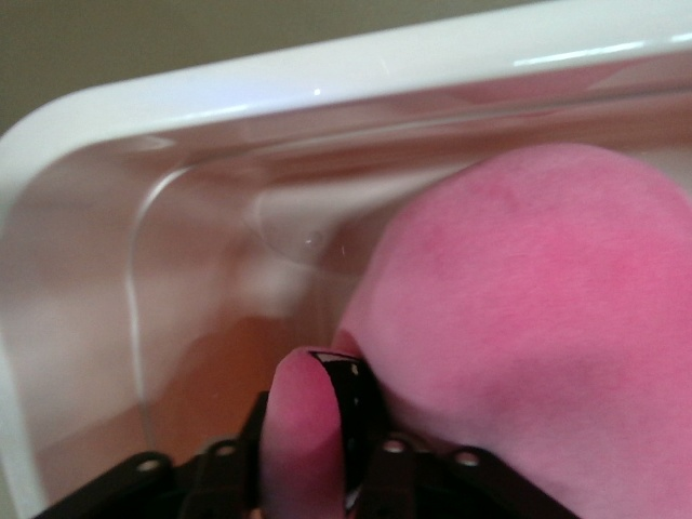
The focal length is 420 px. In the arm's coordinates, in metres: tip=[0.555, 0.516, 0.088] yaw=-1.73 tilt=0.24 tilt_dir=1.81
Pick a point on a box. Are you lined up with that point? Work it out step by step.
Box: at (196, 215)
Going straight down, the gripper lands at: (358, 338)
Gap right in the image ≈ -0.062 m
Gap up in the image ≈ 0.074 m
Image right, in the arm's axes = (cos(yaw), sin(yaw)) = (cos(-1.73), sin(-1.73)) = (-0.159, -0.987)
Image up, in the arm's axes = (-sin(yaw), cos(yaw)) = (0.987, -0.159)
Move = gap right · image right + gap up · image up = -0.062 · (-0.159, -0.987) + 0.074 · (0.987, -0.159) = (0.083, 0.049) m
Target = tip + move = (0.555, 0.516) + (0.083, 0.049) = (0.638, 0.565) m
Distance to move = √(0.083² + 0.049²) = 0.096 m
Lined up (within 0.02 m)? 0.096 ≥ 0.02, so no
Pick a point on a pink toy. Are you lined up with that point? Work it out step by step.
Pink toy: at (517, 318)
Going straight down, the gripper lands at: (358, 338)
Gap right in the image ≈ 0.067 m
Gap up in the image ≈ 0.047 m
Image right, in the arm's axes = (cos(yaw), sin(yaw)) = (cos(-1.73), sin(-1.73)) = (-0.159, -0.987)
Image up, in the arm's axes = (-sin(yaw), cos(yaw)) = (0.987, -0.159)
Move = gap right · image right + gap up · image up = 0.067 · (-0.159, -0.987) + 0.047 · (0.987, -0.159) = (0.036, -0.074) m
Target = tip + move = (0.555, 0.516) + (0.036, -0.074) = (0.591, 0.442) m
Distance to move = √(0.036² + (-0.074)²) = 0.082 m
Lined up (within 0.02 m)? 0.082 ≥ 0.02, so no
